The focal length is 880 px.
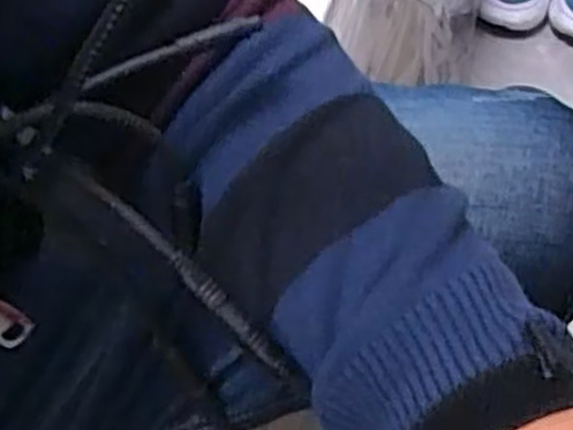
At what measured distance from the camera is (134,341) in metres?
0.387

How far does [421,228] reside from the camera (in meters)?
0.307

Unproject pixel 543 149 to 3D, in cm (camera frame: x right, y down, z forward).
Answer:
(12.0, -3.1, 39.8)

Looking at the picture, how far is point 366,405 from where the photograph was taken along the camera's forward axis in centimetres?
29.1

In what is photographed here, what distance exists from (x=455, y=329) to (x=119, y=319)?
6.05 inches

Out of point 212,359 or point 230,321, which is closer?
point 230,321

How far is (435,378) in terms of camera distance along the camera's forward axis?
278 mm

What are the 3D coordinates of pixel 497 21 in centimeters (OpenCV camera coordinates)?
(27.7, -25.5, 111.7)

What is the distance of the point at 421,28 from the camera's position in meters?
0.967

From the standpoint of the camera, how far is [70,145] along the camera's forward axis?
318mm

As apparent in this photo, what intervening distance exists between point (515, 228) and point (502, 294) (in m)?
0.099

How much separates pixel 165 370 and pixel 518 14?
2.816 ft

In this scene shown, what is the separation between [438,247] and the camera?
301 mm

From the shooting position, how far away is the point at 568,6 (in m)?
1.088

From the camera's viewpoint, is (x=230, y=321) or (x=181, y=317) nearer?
(x=230, y=321)

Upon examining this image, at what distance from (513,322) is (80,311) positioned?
0.179 metres

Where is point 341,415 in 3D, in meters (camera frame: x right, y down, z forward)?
(0.019, 0.067, 0.300)

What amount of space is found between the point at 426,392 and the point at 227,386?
15.3 cm

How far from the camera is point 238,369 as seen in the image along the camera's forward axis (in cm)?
40.8

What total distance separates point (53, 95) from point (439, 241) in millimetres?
137
